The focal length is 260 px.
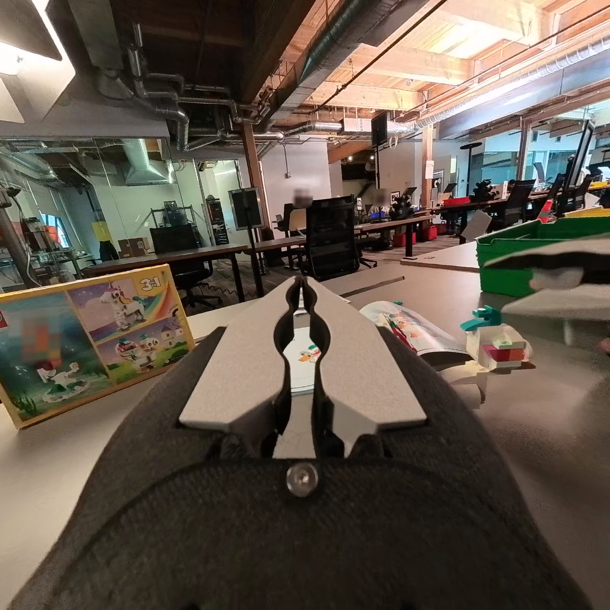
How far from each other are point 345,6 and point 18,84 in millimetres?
3330

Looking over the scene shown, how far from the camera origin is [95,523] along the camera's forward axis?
0.155ft

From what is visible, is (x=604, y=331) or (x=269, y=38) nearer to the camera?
(x=604, y=331)

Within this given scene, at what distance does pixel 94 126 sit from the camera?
12.155ft

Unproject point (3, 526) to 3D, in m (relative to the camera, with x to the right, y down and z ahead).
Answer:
(-0.211, 0.155, 0.179)

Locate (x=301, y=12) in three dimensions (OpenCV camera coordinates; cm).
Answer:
(-3.1, -304.6, 266.5)

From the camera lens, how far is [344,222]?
7.346 ft

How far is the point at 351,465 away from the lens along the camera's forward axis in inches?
2.06

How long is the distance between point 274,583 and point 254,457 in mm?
31

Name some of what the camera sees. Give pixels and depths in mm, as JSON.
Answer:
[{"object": "green plastic bin", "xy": [501, 280], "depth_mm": 456}, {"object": "grey table", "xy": [544, 429], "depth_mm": 196}]

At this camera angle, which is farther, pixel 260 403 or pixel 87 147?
pixel 87 147

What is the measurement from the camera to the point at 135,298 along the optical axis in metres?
0.32

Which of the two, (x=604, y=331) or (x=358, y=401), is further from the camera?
(x=604, y=331)

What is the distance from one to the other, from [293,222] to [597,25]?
5.66 meters

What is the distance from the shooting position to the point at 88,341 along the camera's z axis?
29.9 cm

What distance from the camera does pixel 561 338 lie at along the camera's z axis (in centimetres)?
30.8

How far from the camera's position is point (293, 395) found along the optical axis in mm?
275

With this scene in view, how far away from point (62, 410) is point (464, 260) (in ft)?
2.89
